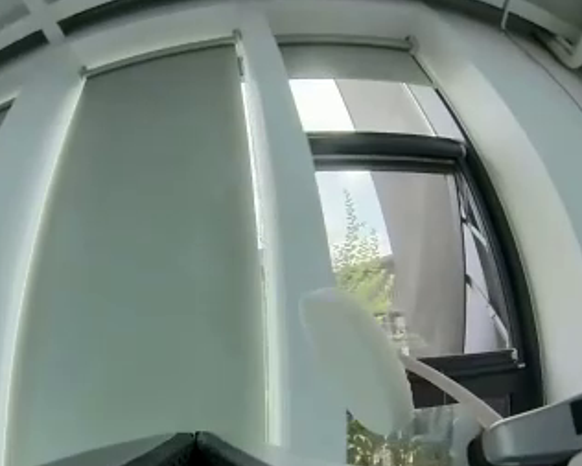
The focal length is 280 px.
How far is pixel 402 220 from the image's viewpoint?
4.354 ft

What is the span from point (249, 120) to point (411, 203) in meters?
0.814

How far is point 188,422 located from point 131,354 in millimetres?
261

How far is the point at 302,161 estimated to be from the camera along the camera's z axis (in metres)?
0.760

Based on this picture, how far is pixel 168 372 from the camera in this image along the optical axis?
2.121ft

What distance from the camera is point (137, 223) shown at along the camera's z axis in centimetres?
86.0

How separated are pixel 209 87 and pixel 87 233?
34.54 inches

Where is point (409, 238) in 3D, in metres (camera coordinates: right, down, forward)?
(0.530, 0.012, 1.299)

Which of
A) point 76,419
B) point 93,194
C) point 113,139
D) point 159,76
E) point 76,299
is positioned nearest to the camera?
point 76,419

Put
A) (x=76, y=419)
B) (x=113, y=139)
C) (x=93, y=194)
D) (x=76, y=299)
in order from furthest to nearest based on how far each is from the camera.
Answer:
1. (x=113, y=139)
2. (x=93, y=194)
3. (x=76, y=299)
4. (x=76, y=419)

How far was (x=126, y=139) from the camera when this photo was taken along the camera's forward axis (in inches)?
41.50

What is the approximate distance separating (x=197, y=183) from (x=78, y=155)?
0.594 meters

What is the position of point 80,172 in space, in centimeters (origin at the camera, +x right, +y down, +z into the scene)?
(-83.1, -29.9, 94.3)

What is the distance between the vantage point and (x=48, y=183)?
0.885 meters

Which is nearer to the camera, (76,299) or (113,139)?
(76,299)

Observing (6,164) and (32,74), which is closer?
(6,164)

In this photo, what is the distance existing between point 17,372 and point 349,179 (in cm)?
152.7

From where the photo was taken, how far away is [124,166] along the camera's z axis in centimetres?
97.8

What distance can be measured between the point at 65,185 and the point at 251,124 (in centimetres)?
80.0

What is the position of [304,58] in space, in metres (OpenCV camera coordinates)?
(0.111, -0.875, 1.395)

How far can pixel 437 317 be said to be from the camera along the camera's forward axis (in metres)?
1.174

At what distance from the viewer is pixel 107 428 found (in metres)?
0.527

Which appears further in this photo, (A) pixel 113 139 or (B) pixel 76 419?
(A) pixel 113 139
